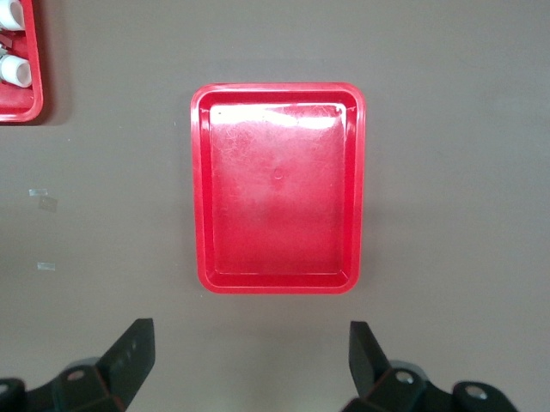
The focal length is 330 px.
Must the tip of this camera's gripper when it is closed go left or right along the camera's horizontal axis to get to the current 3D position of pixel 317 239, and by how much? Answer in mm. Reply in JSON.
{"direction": "right", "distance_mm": 78}

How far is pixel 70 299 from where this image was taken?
0.587m

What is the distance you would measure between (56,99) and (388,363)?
2.024 feet

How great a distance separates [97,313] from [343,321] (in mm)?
438

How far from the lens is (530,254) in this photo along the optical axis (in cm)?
55.6

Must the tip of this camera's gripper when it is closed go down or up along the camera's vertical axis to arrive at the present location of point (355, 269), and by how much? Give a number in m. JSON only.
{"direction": "down", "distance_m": 0.040}

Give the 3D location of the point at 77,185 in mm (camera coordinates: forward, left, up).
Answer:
(554, 335, 36)

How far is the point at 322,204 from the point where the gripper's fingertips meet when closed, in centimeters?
39.9

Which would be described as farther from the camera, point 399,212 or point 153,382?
point 153,382

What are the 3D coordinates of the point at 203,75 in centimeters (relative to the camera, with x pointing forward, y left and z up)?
(52.0, 11.6, 20.7)

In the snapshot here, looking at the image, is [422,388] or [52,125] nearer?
[422,388]

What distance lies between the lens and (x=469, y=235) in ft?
1.816

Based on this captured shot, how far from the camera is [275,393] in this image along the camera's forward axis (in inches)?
24.02

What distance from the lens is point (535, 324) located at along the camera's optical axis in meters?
0.577

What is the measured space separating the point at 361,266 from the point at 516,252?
263 mm

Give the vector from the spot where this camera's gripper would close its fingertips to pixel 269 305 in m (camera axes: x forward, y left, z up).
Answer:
(0.417, 0.003, -0.111)

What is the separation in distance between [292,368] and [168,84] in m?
0.533

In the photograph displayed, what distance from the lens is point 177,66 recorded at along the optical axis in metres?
0.519

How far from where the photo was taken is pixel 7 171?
55.2 cm

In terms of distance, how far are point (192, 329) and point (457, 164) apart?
1.741 ft

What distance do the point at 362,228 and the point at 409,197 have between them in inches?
3.62

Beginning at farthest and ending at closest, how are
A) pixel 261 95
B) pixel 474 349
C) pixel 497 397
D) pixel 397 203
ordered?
1. pixel 474 349
2. pixel 397 203
3. pixel 261 95
4. pixel 497 397

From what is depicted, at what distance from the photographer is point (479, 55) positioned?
50.7 cm

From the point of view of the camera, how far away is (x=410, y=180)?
0.541 metres

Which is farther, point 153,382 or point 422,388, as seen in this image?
point 153,382

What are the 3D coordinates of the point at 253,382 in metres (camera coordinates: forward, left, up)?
(0.607, 0.044, -0.322)

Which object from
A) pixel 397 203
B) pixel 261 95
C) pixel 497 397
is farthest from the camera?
pixel 397 203
